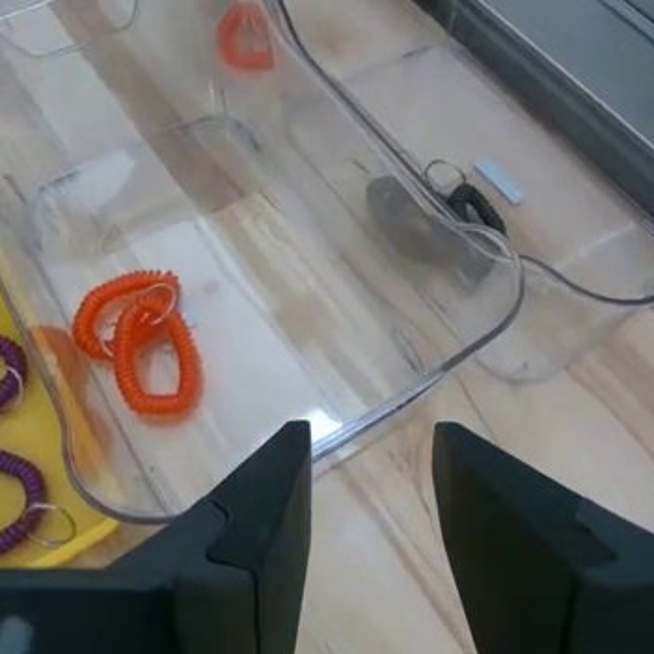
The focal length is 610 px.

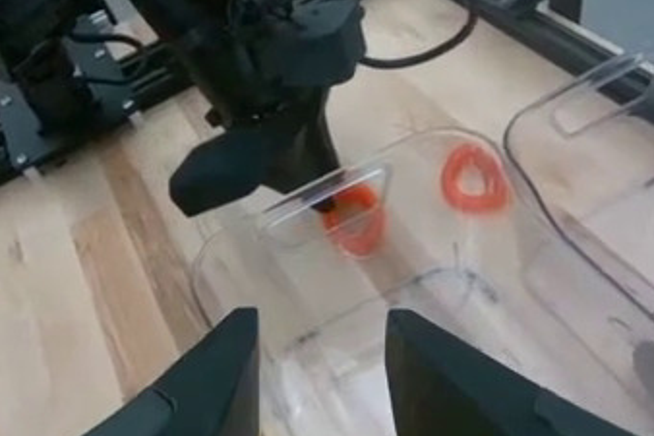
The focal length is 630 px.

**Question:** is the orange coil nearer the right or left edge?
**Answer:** right

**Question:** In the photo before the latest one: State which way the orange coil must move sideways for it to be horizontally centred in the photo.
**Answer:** right

